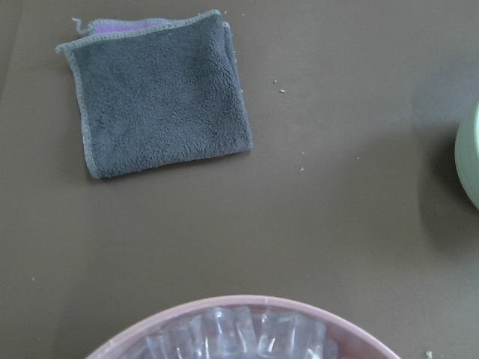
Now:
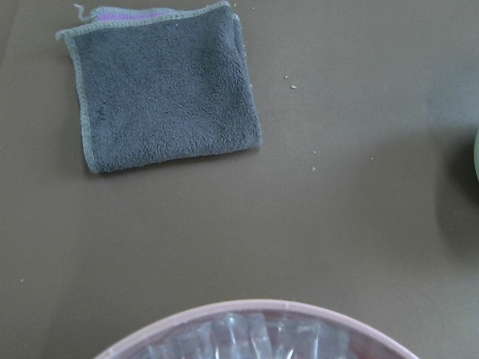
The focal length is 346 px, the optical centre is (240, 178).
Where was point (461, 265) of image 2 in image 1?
[442, 258]
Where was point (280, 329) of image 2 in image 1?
[263, 320]
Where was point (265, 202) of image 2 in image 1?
[256, 202]
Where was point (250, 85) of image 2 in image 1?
[240, 91]
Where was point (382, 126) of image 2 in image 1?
[367, 127]
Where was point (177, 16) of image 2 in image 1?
[169, 26]
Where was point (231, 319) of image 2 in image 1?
[219, 313]
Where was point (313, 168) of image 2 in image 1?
[302, 169]
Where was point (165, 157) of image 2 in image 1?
[161, 162]
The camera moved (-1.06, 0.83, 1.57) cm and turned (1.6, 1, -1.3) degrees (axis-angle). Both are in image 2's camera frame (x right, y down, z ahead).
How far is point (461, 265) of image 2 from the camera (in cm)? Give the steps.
Same point in image 1: (442, 258)
Lens distortion: small
Without the rotation = (442, 258) rotated by (-1.6, -1, 1.3) degrees = (433, 272)
Shift in x = 433 - 461 = -28 px
Pixels from centre = 433 - 240 = 193 px
Depth = (focal length * move right - pixels from centre * move ahead) / shift = (346 * (-1.06) - 193 * 1.57) / (-28) = (-366.76 - 303.01) / (-28) = -669.77 / (-28) = 23.9 cm
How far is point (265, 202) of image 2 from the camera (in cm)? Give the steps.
Same point in image 1: (256, 202)
Lens distortion: small
Without the rotation = (256, 202) rotated by (-1.6, -1, 1.3) degrees = (249, 212)
Shift in x = 249 - 265 = -16 px
Pixels from centre = 249 - 240 = 9 px
Depth = (focal length * move right - pixels from centre * move ahead) / shift = (346 * (-1.06) - 9 * 1.57) / (-16) = (-366.76 - 14.13) / (-16) = -380.89 / (-16) = 23.8 cm
